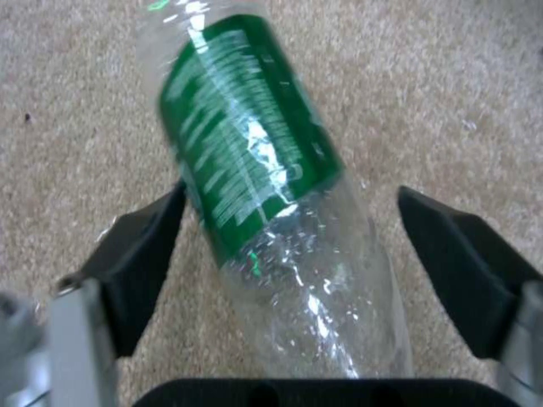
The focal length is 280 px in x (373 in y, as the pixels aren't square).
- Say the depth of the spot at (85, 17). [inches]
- ~6.7 inches
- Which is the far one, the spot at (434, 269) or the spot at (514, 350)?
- the spot at (434, 269)
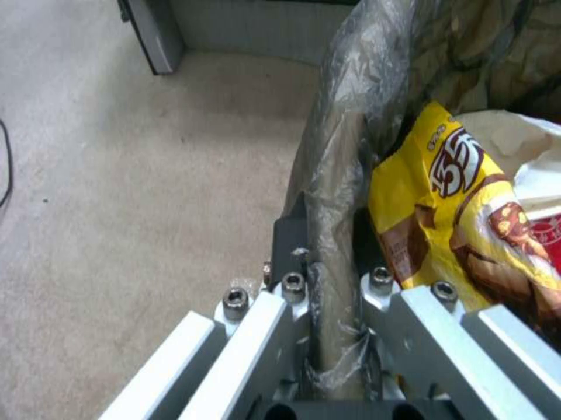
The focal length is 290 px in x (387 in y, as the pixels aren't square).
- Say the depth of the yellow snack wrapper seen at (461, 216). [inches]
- ~5.6 inches
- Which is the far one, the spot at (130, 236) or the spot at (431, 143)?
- the spot at (130, 236)
